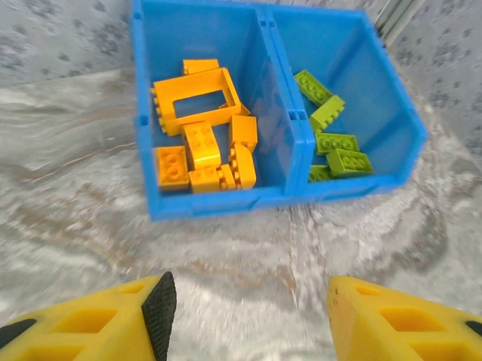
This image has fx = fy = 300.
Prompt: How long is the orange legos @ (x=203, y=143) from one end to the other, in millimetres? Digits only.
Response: 55

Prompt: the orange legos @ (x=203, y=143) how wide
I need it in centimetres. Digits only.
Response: 3.3

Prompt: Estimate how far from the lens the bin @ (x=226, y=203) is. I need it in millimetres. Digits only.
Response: 307

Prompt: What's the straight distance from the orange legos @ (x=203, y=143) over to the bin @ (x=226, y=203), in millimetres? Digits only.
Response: 80

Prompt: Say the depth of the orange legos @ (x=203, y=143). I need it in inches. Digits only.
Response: 13.4

